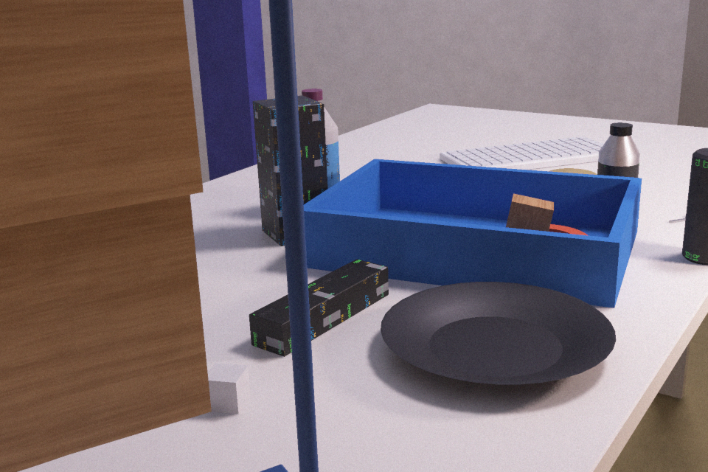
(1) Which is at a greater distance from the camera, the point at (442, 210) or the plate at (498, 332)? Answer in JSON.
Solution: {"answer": "point at (442, 210)"}
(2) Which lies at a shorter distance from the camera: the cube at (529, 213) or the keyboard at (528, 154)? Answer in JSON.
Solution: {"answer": "cube"}
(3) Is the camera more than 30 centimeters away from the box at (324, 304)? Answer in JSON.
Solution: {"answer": true}
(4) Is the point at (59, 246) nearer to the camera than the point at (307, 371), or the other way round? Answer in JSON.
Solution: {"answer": "point at (59, 246)"}
